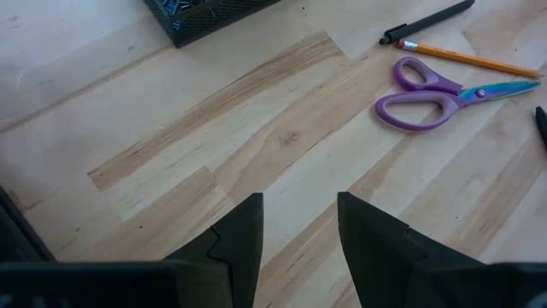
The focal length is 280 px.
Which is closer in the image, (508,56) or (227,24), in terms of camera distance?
(227,24)

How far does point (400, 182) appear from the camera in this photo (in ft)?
0.81

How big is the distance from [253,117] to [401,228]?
0.17 metres

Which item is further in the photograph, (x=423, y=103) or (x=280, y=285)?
(x=423, y=103)

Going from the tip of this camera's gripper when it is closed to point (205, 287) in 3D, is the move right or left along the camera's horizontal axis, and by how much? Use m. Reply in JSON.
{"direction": "left", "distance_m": 0.022}

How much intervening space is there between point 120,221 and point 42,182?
58 mm

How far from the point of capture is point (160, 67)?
223 mm

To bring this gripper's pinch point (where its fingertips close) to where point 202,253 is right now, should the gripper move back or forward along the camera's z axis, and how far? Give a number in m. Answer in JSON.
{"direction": "back", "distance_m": 0.049}

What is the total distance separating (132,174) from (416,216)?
0.24m

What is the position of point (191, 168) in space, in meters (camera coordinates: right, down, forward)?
(-0.065, 0.009, 0.211)

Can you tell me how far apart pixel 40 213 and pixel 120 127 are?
0.252ft

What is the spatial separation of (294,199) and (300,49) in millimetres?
138

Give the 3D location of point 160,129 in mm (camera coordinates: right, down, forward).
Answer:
(-89, -21, 212)

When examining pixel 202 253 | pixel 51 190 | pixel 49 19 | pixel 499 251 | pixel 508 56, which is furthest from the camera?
pixel 508 56

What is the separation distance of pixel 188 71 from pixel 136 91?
4.4cm

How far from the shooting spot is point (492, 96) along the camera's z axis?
0.28m

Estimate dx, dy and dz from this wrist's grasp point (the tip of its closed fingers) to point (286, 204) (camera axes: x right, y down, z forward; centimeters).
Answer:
(-0.2, 1.9, 11.1)

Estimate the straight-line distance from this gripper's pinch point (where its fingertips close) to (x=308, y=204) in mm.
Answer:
118

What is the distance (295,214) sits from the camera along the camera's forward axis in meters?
0.22

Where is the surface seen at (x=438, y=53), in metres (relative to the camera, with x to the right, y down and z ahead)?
(0.170, -0.107, 0.285)

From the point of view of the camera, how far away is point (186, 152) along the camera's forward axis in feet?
0.70

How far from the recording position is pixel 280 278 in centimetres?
20.8

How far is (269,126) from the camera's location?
0.23m

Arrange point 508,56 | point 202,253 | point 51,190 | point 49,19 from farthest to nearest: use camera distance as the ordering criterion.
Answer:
point 508,56
point 49,19
point 51,190
point 202,253

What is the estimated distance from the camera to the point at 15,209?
17.9 cm

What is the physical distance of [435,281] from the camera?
5.0cm

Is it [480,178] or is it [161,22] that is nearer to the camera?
[161,22]
